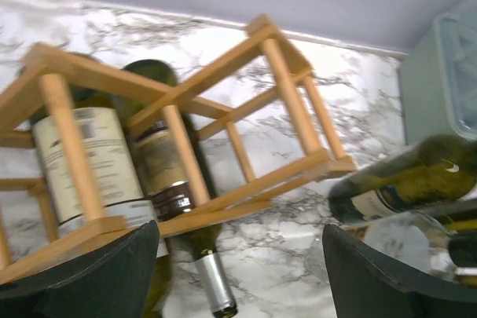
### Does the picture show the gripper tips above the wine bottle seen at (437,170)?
no

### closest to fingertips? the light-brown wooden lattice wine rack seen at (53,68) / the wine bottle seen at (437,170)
the light-brown wooden lattice wine rack

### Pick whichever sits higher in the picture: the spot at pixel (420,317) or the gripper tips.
the gripper tips

